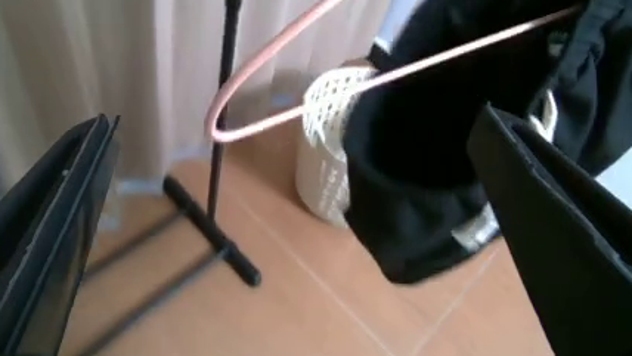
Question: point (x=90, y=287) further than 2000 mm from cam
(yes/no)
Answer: No.

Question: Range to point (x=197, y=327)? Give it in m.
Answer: Roughly 1.137 m.

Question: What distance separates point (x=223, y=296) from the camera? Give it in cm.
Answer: Roughly 119.7 cm.

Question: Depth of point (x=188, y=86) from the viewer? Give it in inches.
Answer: Roughly 45.1 in.

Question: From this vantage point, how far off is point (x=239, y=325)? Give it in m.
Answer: Roughly 1.164 m.

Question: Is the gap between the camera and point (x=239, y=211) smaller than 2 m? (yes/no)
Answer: Yes.

